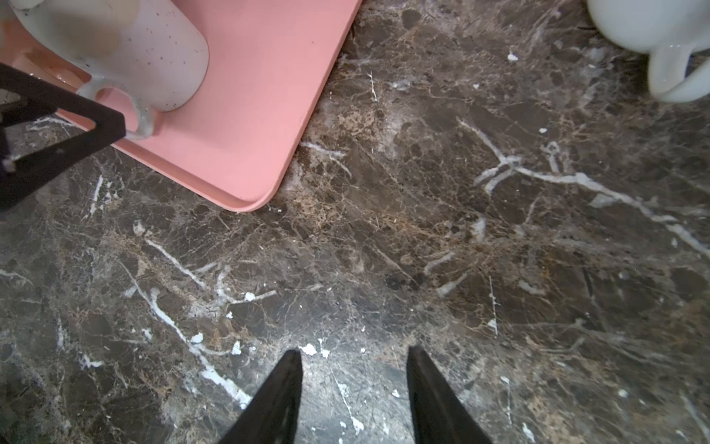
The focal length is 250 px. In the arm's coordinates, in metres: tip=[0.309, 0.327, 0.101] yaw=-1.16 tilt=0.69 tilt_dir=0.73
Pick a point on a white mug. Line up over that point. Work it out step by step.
White mug: at (134, 42)
Spot straight below the gripper: (382, 317)
Offset right in the picture ≈ -0.176 m
Offset up in the picture ≈ 0.194 m
Picture right, in the arm's axes = (cos(yaw), sin(yaw)) = (cos(-1.16), sin(-1.16)) = (0.399, -0.917)
Picture up, in the arm's axes = (-sin(yaw), cos(yaw)) = (0.917, 0.399)
Move = offset right × picture right + offset up × picture up = -0.176 × (0.399, -0.917) + 0.194 × (0.917, 0.399) = (0.108, 0.239) m
Target = tip + move = (0.309, 0.327) + (0.108, 0.239) = (0.417, 0.566) m
Length of the move = √(0.108² + 0.239²) = 0.262 m
Already lined up (within 0.02 m)? 0.262 ≥ 0.02, so no
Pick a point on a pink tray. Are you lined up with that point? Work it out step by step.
Pink tray: at (223, 144)
Spot straight below the gripper: (382, 317)
Offset right in the picture ≈ -0.142 m
Offset up in the picture ≈ 0.138 m
Picture right, in the arm's axes = (cos(yaw), sin(yaw)) = (cos(-1.16), sin(-1.16)) = (0.399, -0.917)
Picture up, in the arm's axes = (-sin(yaw), cos(yaw)) = (0.917, 0.399)
Move = offset right × picture right + offset up × picture up = -0.142 × (0.399, -0.917) + 0.138 × (0.917, 0.399) = (0.070, 0.185) m
Target = tip + move = (0.309, 0.327) + (0.070, 0.185) = (0.379, 0.512) m
Length of the move = √(0.070² + 0.185²) = 0.198 m
Lined up (within 0.02 m)? 0.198 ≥ 0.02, so no
